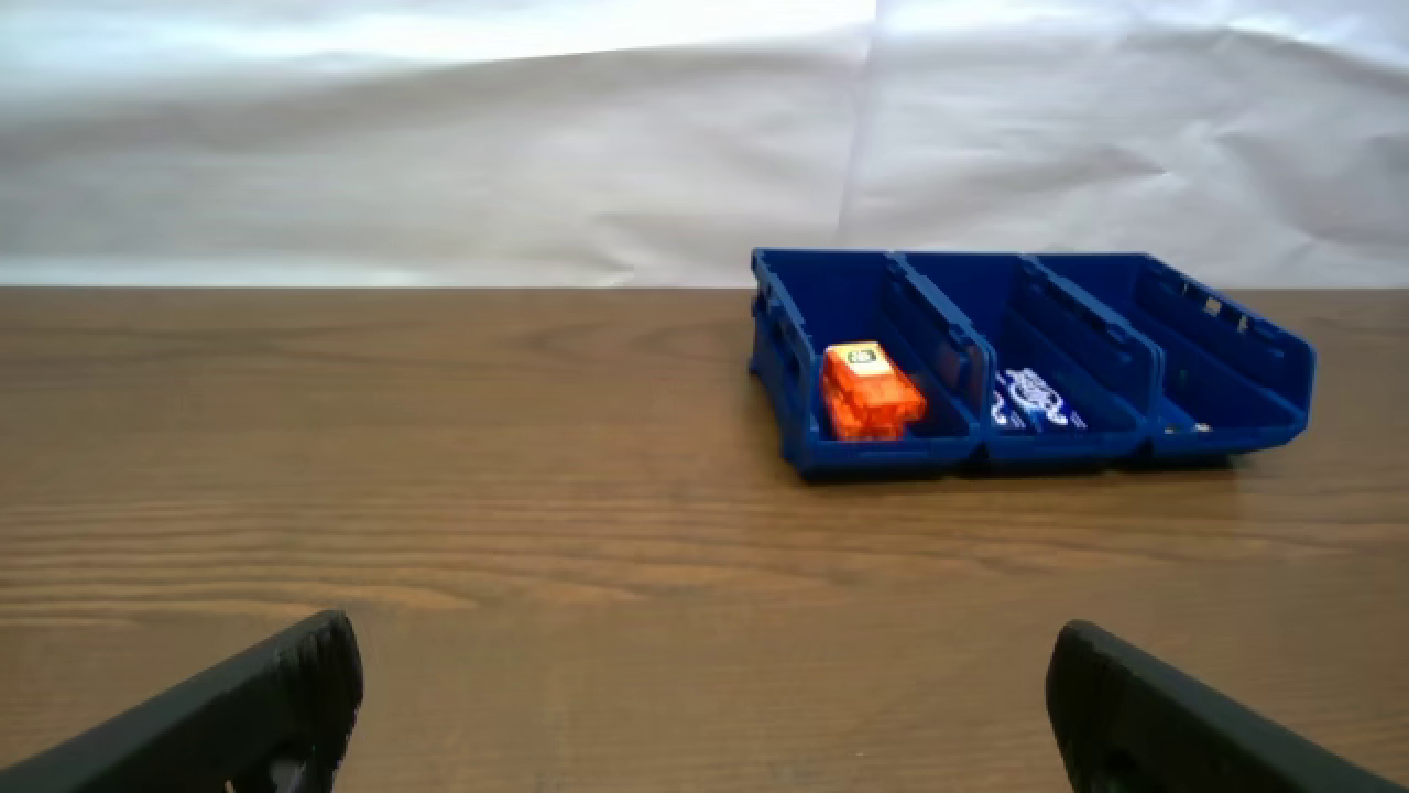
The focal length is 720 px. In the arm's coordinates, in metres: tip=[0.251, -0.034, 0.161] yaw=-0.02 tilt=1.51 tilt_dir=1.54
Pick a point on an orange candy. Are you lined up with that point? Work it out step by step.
Orange candy: at (872, 397)
Where the gripper would land if it went straight down: below the picture
Offset right in the picture ≈ 0.092 m
Offset up in the picture ≈ 0.284 m
Picture right, in the arm's axes = (cos(yaw), sin(yaw)) = (cos(-0.02), sin(-0.02)) = (1.000, -0.020)
Picture up, in the arm's axes = (-sin(yaw), cos(yaw)) = (0.020, 1.000)
Move = offset right × picture right + offset up × picture up = 0.092 × (1.000, -0.020) + 0.284 × (0.020, 1.000) = (0.098, 0.282) m
Goal = tip + move = (0.251, -0.034) + (0.098, 0.282) = (0.349, 0.248) m
Length of the move = √(0.098² + 0.282²) = 0.299 m
Lined up (within 0.02 m)? 0.299 ≥ 0.02, so no
